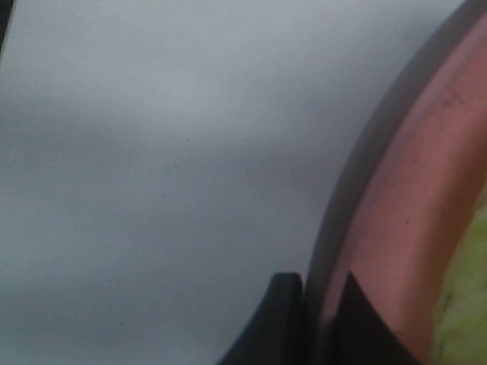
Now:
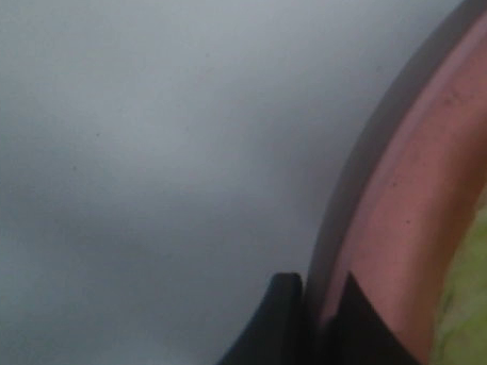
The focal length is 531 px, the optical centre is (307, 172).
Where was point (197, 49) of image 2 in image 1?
[229, 71]
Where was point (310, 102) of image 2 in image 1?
[341, 85]
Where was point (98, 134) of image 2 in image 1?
[168, 168]
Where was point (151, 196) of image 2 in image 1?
[226, 206]
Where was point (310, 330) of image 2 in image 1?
on the gripper
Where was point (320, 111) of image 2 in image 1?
[351, 90]
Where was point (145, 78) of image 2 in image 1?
[193, 109]
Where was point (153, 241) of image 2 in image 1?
[238, 242]
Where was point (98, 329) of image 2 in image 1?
[214, 323]
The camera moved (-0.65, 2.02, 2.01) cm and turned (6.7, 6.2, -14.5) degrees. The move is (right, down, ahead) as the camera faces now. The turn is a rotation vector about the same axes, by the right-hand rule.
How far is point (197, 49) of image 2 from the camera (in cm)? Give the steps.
Match in image 1: (229, 71)
Lens distortion: small
Corrected for the turn = (229, 71) rotated by (-6.7, -6.2, 14.5) degrees = (192, 109)
Disparity in y = 109 - 49 = 60 px
Pixels from centre = 109 - 172 = -63 px
Depth = (focal length · move down - pixels from centre · move ahead) / disparity = (531 · 2.02 - (-63) · 2.01) / 60 = (1072.62 - (-126.63)) / 60 = 1199.25 / 60 = 20.0 cm
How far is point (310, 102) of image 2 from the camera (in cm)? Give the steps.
Match in image 1: (341, 85)
Lens distortion: small
Corrected for the turn = (341, 85) rotated by (-6.7, -6.2, 14.5) degrees = (297, 151)
Disparity in y = 151 - 102 = 49 px
Pixels from centre = 151 - 172 = -21 px
Depth = (focal length · move down - pixels from centre · move ahead) / disparity = (531 · 2.02 - (-21) · 2.01) / 49 = (1072.62 - (-42.21)) / 49 = 1114.83 / 49 = 22.8 cm
